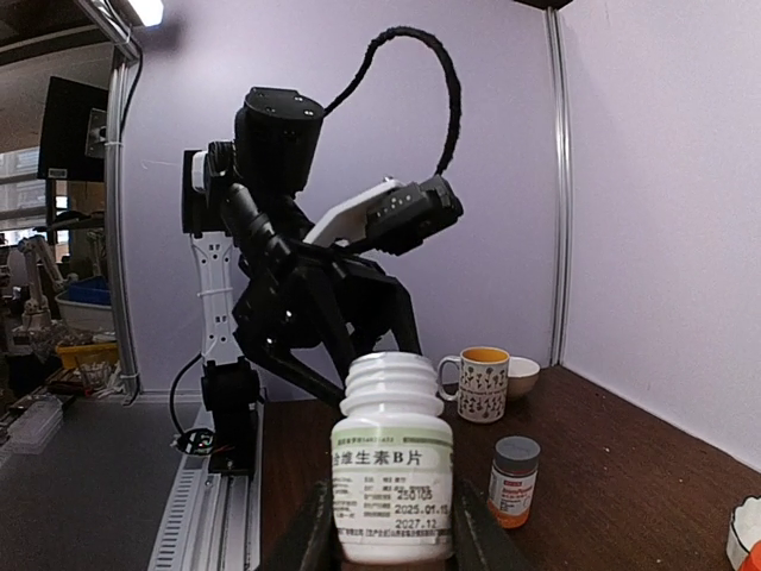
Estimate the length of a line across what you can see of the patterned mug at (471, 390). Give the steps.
Actual size ≈ 13.6 cm
Endpoints: (469, 421), (475, 347)
Size in the image = √((475 - 469)² + (421 - 347)²) = 74 px
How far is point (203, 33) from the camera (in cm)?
66.4
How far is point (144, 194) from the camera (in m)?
0.69
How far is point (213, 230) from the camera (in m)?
0.54
